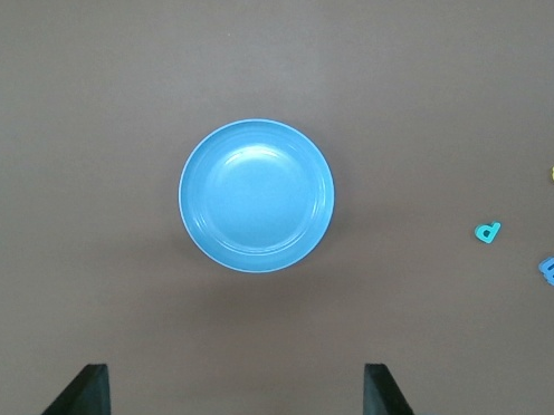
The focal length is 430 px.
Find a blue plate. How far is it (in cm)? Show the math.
Pixel: (257, 182)
Opposite edges: (179, 195), (333, 195)
Apparent size = 333 − 179 = 154 px
Actual size ≈ 19.5 cm
Depth = focal length × actual size / apparent size = 430 × 19.5 / 154 = 54.4 cm
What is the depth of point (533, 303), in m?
0.605
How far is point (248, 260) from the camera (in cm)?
56.9
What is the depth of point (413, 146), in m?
0.566
